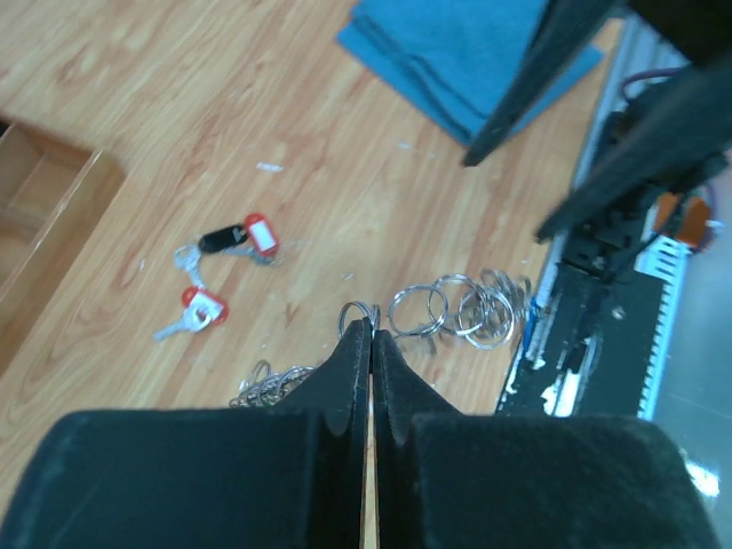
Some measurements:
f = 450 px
By how much does the camera's distance to the spot at pixel (311,181) exceed its distance to the spot at pixel (120,440)? -> 425 mm
Work out how far the spot at pixel (356,506) is from the camera's viewpoint. -> 64 mm
Quick one: depth of the spot at pixel (653,294)? -> 432 mm
Estimate the camera's range to the spot at pixel (549,249). -> 447 mm
How far from the camera would you say the spot at pixel (676,335) is? -> 421 mm
